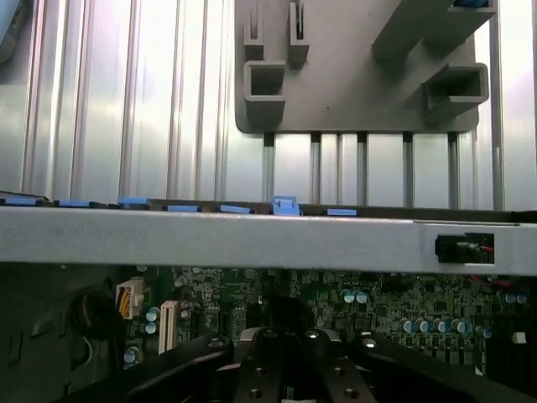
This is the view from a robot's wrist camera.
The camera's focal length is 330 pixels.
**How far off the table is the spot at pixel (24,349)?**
It's 4.5 in up.

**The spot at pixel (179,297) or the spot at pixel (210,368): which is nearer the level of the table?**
The spot at pixel (179,297) is lower.

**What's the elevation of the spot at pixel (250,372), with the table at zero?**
Its height is 7.4 in.

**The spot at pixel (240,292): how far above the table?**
Its height is 0.8 in.

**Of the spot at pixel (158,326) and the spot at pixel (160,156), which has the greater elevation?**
It's the spot at pixel (158,326).

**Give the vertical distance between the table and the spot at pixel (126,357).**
It's 1.0 in up.

